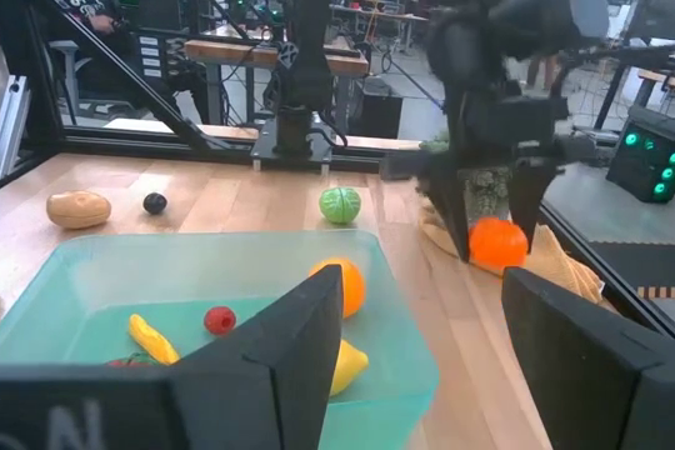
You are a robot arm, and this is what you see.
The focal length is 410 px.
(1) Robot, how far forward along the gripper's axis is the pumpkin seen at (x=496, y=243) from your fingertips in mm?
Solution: 215
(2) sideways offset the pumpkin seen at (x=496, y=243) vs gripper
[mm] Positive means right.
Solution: 89
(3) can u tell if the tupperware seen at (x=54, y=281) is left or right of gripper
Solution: left
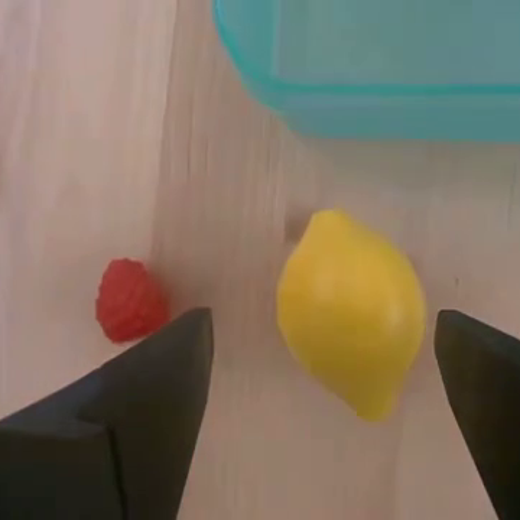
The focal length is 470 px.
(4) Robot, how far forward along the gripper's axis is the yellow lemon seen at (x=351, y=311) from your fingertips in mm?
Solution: 14
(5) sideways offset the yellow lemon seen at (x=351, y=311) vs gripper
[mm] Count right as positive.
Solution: 7
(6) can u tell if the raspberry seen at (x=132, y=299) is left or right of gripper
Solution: left
